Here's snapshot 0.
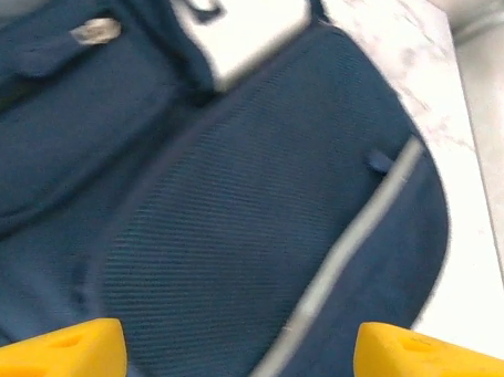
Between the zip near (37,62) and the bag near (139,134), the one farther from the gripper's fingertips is the zip.
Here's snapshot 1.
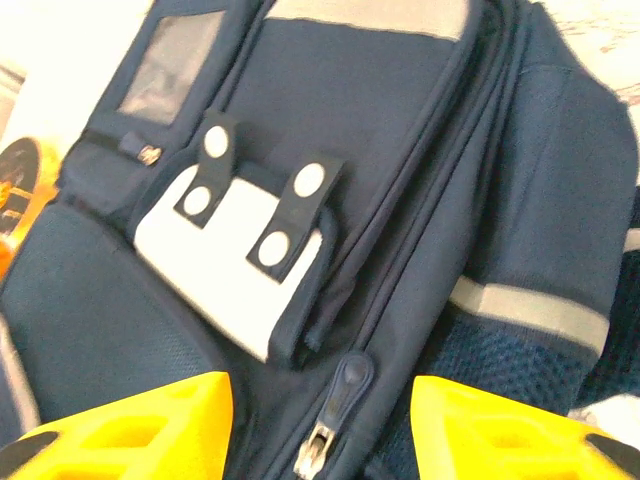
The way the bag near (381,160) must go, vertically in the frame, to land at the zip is down.
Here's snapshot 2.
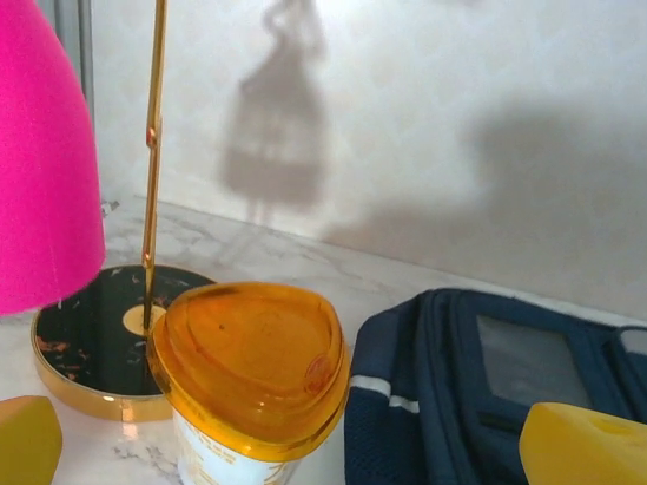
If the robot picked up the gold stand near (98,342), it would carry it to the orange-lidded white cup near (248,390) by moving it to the right in the frame.
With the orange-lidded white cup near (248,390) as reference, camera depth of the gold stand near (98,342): farther.
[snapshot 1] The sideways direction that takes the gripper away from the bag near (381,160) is left.
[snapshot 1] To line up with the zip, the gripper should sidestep right.
